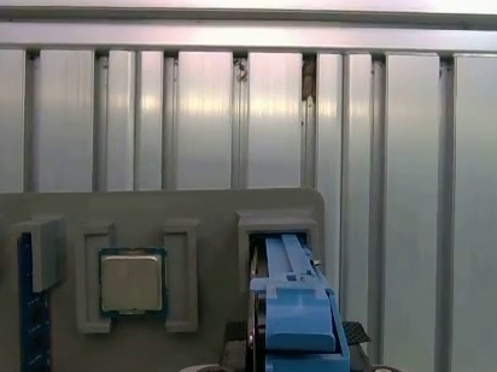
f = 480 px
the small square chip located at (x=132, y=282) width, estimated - 1.4 inches
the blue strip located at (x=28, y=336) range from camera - 9.7 inches
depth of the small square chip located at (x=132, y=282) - 10.0 inches
